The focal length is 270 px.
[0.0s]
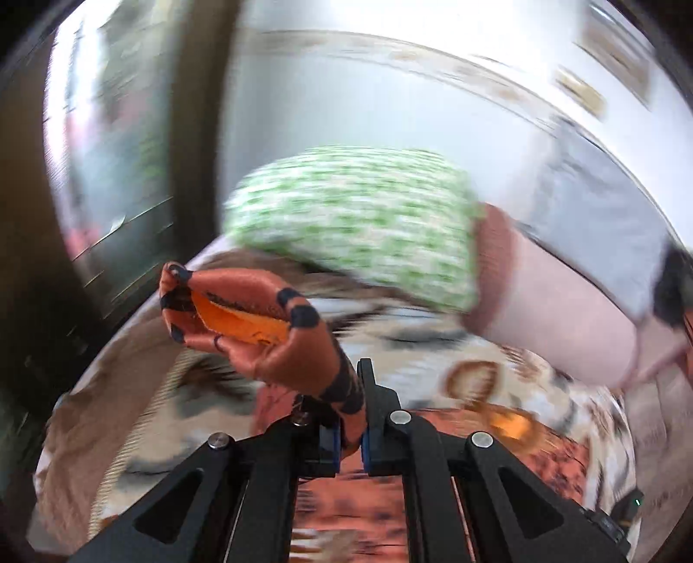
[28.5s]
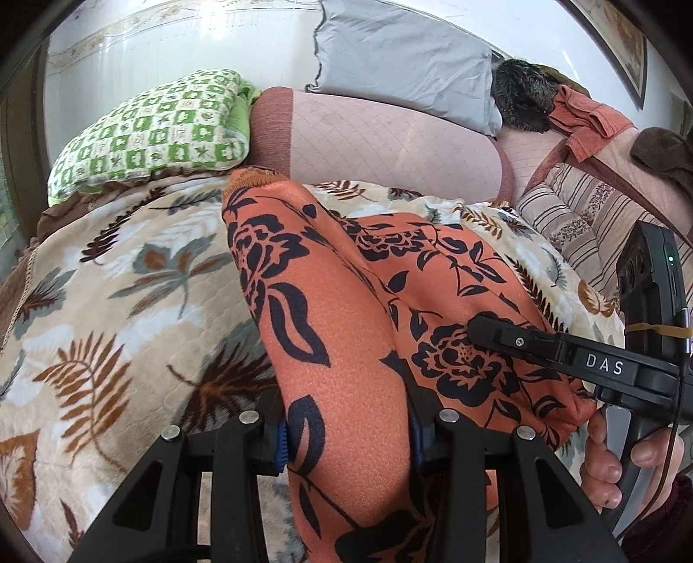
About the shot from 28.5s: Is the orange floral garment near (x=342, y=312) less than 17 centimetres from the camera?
Yes.
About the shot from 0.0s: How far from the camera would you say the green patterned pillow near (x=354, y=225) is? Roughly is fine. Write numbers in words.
Forty-seven centimetres.
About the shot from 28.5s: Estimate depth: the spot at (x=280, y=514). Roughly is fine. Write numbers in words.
Thirteen centimetres.
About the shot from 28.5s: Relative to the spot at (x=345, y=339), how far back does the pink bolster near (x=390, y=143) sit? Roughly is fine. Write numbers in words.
Forty-six centimetres.
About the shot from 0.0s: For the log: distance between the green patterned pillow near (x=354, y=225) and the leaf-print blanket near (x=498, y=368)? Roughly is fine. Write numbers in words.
Forty-one centimetres.
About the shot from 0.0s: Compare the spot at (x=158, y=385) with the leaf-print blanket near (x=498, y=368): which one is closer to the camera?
The spot at (x=158, y=385).
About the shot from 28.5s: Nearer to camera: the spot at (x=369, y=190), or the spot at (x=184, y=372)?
The spot at (x=184, y=372).
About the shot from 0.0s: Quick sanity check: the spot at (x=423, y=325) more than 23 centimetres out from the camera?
Yes.
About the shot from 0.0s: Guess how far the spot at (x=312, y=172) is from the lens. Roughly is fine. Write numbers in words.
Fifty-one centimetres.
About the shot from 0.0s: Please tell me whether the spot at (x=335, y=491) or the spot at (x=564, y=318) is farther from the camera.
The spot at (x=564, y=318).
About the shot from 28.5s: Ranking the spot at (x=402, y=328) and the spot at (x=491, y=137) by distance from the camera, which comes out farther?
The spot at (x=491, y=137).
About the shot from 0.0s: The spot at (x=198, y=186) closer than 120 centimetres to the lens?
Yes.
